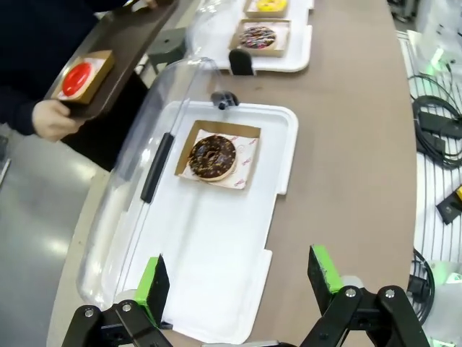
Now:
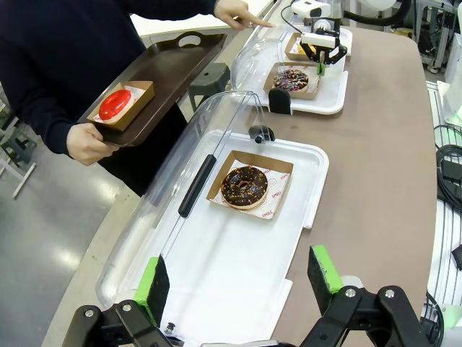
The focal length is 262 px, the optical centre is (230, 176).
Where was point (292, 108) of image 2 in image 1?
[255, 69]
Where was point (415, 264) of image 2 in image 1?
[397, 223]
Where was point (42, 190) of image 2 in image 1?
[20, 184]
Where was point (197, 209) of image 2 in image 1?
[166, 186]
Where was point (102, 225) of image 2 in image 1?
[83, 208]
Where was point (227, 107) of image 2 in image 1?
[183, 76]
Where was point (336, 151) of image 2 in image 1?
[306, 110]
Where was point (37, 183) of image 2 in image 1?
[15, 178]
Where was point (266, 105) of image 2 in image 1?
[227, 68]
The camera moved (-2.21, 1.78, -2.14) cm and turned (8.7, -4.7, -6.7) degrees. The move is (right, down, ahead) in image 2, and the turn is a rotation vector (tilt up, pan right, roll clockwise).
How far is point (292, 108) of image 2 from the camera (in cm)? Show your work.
Match in image 1: (255, 69)
Lens distortion: too large to triangulate
Depth ~ 61.2 cm
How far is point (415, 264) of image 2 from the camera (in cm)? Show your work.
Match in image 1: (397, 223)
Lens distortion: too large to triangulate
Depth ~ 37.4 cm
